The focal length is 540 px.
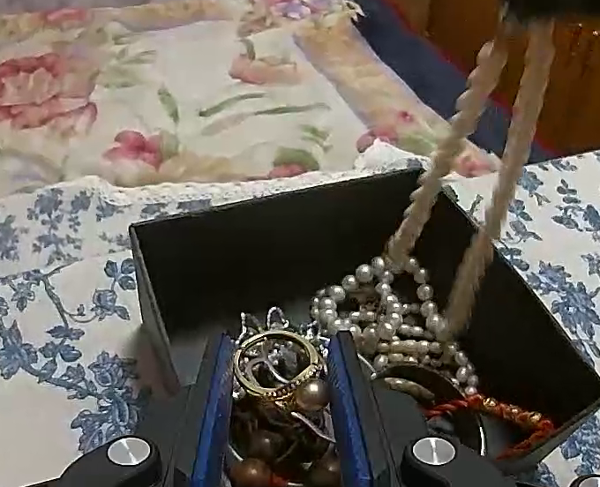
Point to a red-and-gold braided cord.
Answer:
[494, 411]

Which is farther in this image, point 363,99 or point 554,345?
point 363,99

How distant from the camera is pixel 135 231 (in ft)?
0.61

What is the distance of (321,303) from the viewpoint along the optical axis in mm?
232

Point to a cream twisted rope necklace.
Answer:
(512, 133)

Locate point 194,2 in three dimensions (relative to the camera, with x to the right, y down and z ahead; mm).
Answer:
(-256, -588, 1219)

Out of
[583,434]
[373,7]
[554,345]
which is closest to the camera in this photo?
[554,345]

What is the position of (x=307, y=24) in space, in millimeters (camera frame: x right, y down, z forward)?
(20, -501, 1175)

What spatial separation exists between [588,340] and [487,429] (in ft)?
0.32

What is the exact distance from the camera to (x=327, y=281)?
0.25m

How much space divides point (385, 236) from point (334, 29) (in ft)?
3.40

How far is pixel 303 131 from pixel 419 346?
2.269 ft

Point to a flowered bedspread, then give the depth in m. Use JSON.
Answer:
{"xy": [106, 98], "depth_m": 0.878}

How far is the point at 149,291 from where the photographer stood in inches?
6.53

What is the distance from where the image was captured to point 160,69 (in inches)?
38.29

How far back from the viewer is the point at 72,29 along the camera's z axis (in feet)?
3.45

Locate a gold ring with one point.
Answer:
(278, 363)

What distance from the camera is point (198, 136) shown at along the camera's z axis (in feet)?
2.70

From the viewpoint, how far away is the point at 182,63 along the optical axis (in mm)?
1002

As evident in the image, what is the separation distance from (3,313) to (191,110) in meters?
0.72

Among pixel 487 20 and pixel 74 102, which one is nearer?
pixel 74 102

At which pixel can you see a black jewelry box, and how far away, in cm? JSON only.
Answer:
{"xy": [224, 260], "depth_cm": 21.3}
